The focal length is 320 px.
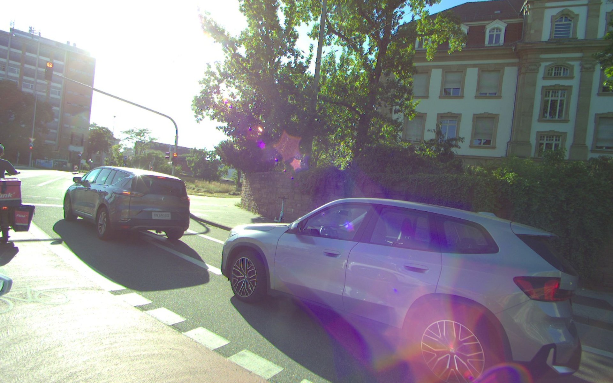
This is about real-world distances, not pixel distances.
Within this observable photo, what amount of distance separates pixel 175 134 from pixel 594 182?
2018 centimetres

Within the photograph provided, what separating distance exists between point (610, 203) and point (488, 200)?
2.49m

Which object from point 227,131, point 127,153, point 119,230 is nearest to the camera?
point 119,230

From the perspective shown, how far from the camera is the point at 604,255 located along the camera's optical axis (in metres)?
7.64

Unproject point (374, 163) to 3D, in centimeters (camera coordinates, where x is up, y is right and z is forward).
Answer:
(130, 247, 1167)

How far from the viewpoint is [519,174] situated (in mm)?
8819

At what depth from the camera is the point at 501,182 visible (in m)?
8.77

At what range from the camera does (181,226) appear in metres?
7.67

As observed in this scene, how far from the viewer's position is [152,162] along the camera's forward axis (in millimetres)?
71085

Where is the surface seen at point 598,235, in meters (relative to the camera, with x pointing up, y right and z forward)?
(-0.79, 6.78, 7.35)

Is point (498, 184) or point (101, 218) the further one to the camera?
point (498, 184)

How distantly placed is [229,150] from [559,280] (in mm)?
18827

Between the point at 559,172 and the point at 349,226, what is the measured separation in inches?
265

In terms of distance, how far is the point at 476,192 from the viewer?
29.8 feet

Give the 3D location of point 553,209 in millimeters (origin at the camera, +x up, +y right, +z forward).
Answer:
(-239, 6192, 7939)

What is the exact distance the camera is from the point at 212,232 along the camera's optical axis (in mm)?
10822

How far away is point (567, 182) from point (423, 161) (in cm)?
414

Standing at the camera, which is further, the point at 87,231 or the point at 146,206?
the point at 87,231

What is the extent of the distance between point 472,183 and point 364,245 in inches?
280

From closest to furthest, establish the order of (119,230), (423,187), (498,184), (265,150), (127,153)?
(119,230) → (498,184) → (423,187) → (265,150) → (127,153)

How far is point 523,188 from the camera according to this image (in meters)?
8.39

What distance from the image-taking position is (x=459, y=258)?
2909 mm
